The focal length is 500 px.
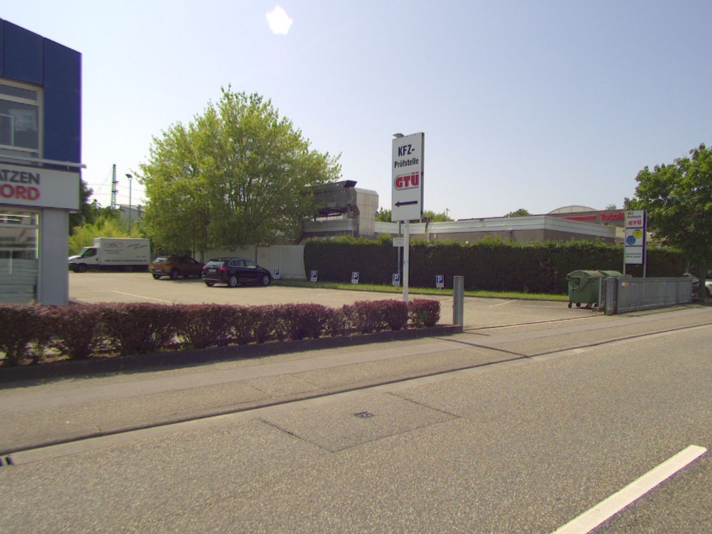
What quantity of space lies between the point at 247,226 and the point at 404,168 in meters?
23.8

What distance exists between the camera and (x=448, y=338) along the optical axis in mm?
10507

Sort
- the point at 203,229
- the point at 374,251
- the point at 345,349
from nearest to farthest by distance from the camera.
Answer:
the point at 345,349 < the point at 374,251 < the point at 203,229

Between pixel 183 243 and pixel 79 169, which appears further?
pixel 183 243

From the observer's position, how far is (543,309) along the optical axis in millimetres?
18096

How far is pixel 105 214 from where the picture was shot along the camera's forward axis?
60.0 meters

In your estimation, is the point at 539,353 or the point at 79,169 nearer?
the point at 539,353

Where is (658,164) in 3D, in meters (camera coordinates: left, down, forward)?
(-16.86, -5.51, 27.83)

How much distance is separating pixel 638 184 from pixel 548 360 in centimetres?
2306

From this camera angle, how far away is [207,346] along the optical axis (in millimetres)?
8054

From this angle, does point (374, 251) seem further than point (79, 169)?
Yes

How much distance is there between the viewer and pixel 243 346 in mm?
7957

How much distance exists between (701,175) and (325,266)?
20.7 m

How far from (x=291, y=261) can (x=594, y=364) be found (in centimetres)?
2718

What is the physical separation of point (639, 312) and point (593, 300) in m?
1.69

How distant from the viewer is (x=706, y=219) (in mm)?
23701

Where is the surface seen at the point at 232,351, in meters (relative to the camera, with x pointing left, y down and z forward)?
(1.92, 1.26, 7.79)

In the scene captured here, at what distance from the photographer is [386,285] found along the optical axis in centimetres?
2974

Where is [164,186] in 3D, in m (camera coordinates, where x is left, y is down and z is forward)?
(12.03, -4.88, 31.77)

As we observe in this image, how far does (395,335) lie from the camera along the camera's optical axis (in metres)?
10.2

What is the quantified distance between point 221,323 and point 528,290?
22227mm

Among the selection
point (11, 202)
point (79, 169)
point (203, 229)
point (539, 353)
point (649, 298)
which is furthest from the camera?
point (203, 229)

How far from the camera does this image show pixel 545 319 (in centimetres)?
1480
